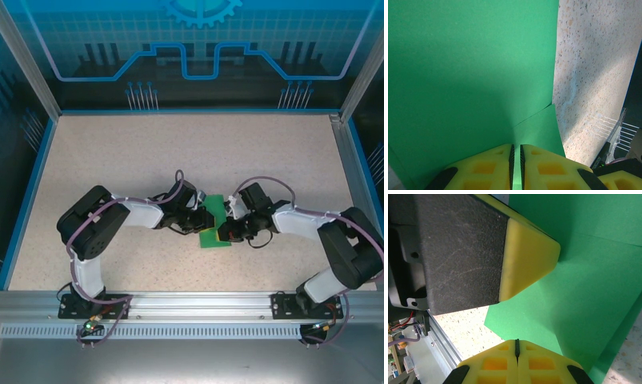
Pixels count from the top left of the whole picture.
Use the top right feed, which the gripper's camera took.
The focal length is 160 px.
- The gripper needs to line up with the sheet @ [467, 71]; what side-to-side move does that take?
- 0.8 in left
